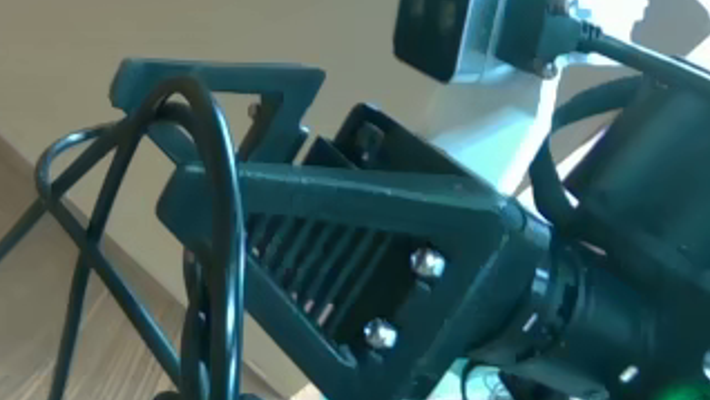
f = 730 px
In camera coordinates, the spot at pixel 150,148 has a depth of 0.868 m.
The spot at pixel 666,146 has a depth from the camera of 0.264 m.
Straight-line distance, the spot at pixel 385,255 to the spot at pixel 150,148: 0.732 m.
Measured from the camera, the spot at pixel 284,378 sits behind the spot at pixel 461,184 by 0.765 m.
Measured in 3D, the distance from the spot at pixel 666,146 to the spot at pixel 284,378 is 0.761 m.
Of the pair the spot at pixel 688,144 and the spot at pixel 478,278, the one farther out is the spot at pixel 688,144.
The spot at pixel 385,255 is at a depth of 0.188 m.
